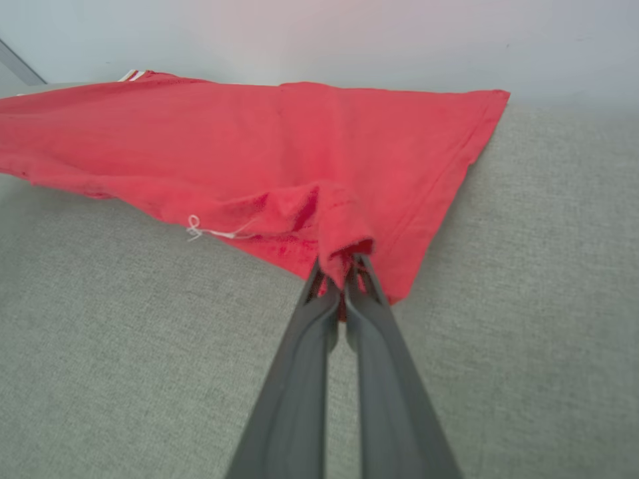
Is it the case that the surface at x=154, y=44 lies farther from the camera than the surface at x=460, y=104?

yes

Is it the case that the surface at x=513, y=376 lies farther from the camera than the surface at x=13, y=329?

no

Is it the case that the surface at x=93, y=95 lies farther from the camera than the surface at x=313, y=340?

yes

